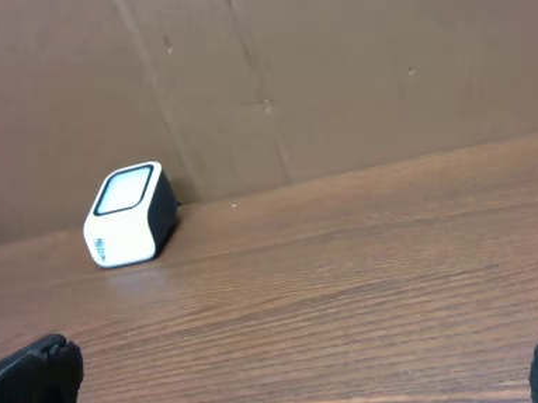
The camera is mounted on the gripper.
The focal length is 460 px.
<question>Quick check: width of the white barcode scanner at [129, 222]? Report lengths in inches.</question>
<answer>4.6 in, roughly.</answer>
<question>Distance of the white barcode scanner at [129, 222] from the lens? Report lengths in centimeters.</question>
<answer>Its depth is about 54.7 cm.</answer>
